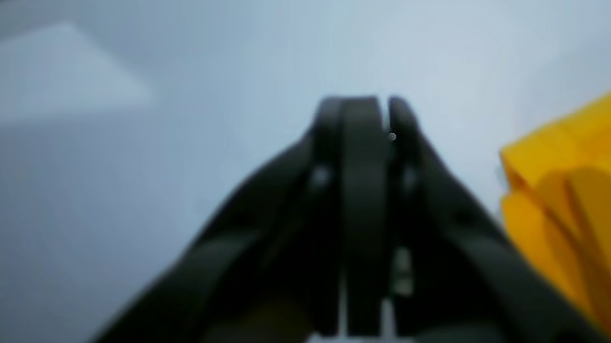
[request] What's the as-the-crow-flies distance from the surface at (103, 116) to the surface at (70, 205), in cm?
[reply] Just about 5.7 cm.
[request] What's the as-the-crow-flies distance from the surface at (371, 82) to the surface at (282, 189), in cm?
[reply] Just about 15.2 cm.
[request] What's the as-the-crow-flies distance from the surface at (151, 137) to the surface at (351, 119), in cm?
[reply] Just about 21.7 cm.
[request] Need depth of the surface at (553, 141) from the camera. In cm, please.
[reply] 18.5 cm.
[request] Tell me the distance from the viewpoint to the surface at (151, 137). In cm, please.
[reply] Its depth is about 30.8 cm.
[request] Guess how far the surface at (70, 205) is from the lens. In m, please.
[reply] It's about 0.342 m away.
